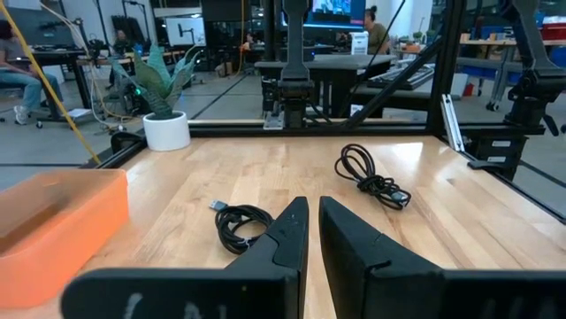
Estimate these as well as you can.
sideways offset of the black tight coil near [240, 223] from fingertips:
left 7.2 centimeters
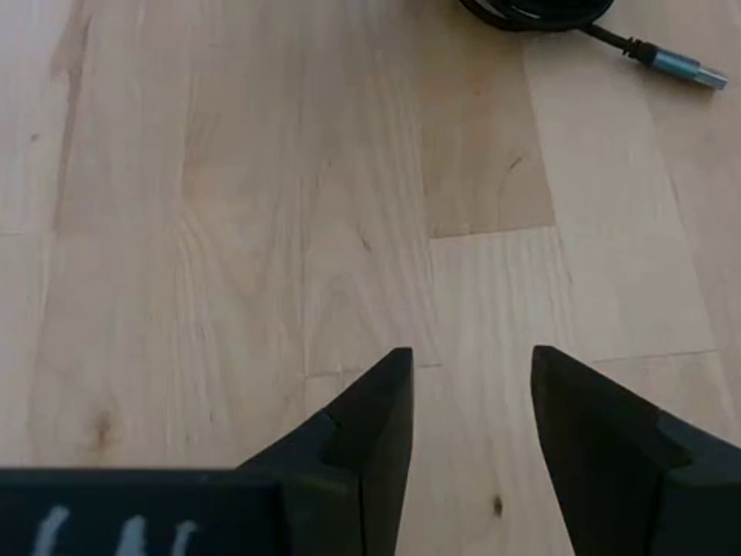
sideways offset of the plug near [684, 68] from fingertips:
right 9.2 centimeters
